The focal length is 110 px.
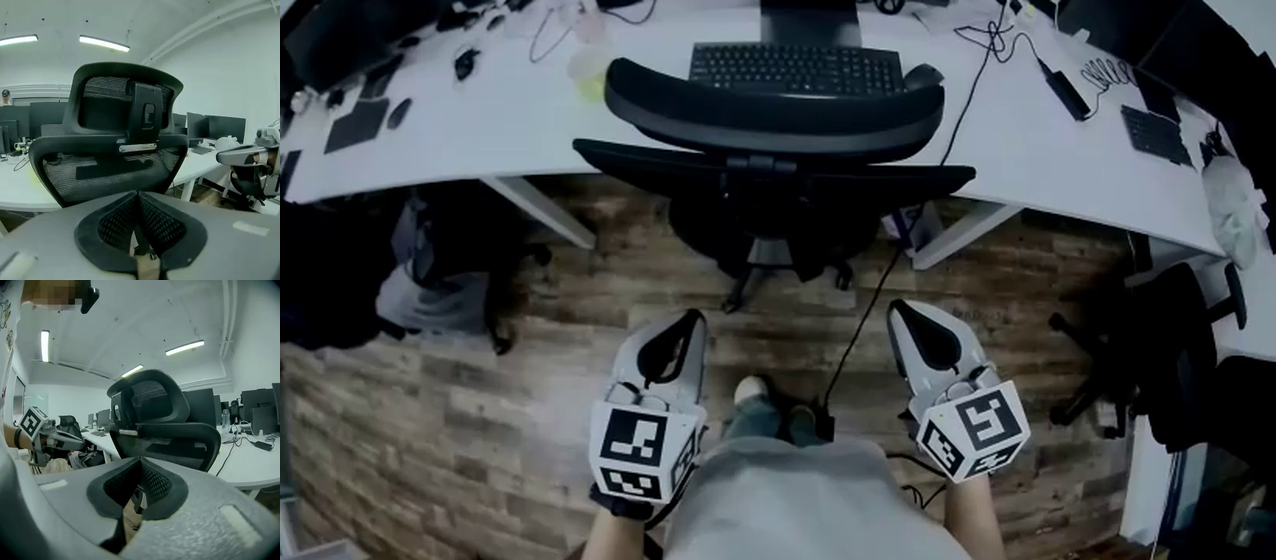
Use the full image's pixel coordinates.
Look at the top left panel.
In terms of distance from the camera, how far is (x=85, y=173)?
266 millimetres

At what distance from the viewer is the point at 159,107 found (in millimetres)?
223

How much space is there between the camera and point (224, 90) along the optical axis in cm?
138.2

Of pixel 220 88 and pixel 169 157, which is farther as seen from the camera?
pixel 220 88

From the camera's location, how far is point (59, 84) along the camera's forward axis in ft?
7.74

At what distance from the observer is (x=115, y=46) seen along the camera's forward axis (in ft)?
6.14

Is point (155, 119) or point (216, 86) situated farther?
point (216, 86)

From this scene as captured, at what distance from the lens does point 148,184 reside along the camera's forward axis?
1.330 feet

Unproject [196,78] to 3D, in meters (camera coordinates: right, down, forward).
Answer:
(1.089, -1.181, 1.797)

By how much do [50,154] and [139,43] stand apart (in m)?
3.21

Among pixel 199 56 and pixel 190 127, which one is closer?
pixel 190 127

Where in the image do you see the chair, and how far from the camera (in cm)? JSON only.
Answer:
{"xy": [113, 163], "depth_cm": 28.4}

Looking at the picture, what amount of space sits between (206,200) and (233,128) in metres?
1.13

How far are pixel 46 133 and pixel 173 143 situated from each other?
0.90 m

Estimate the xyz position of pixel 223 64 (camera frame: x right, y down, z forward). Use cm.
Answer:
(135.3, -121.7, 130.4)

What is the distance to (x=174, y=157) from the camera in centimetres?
40.0

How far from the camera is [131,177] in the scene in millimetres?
343

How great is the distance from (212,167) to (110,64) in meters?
0.90
